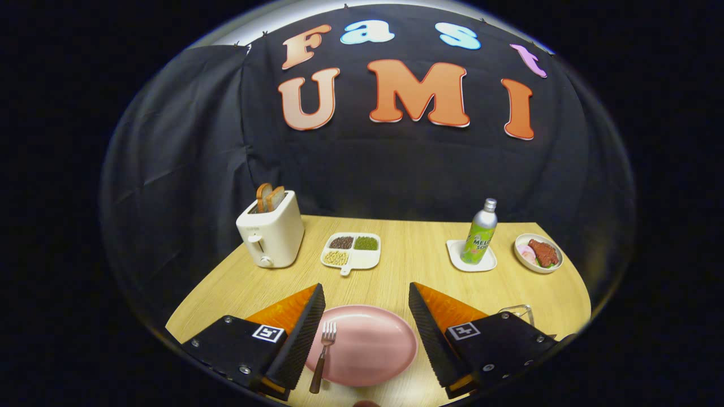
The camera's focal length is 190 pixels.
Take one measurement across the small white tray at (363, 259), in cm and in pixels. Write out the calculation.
Actual size ≈ 16.1 cm
Edges: (320, 254), (380, 254)
Apparent size = 380 - 320 = 60 px
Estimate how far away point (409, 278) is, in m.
0.399
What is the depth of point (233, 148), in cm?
65.9
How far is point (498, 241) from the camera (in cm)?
47.9
